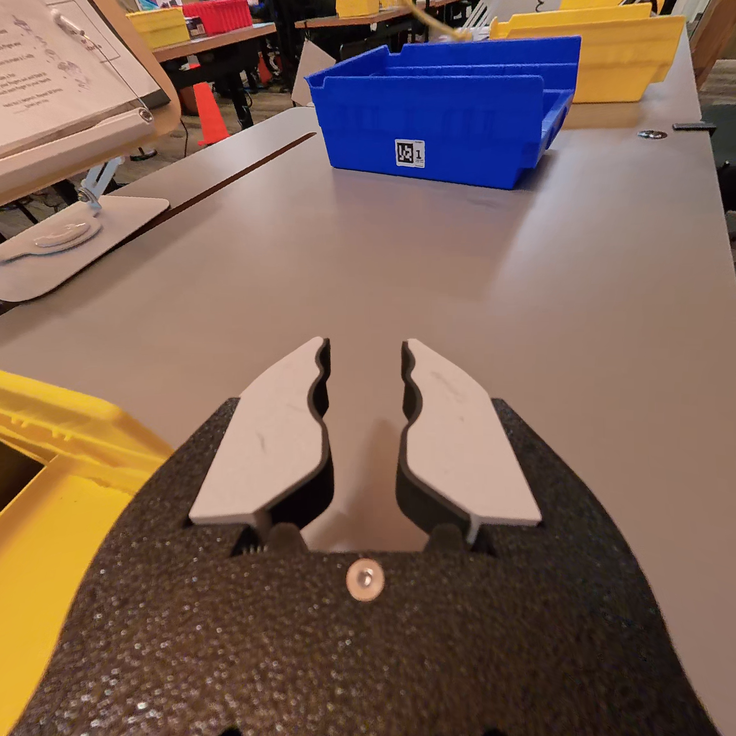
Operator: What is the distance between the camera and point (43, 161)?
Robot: Depth: 26.3 cm.
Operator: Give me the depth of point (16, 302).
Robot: 31.6 cm, roughly.
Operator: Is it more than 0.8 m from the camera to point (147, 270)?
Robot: No.
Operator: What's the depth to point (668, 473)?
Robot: The camera is 16.0 cm from point (668, 473).
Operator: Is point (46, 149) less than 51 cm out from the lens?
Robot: Yes.
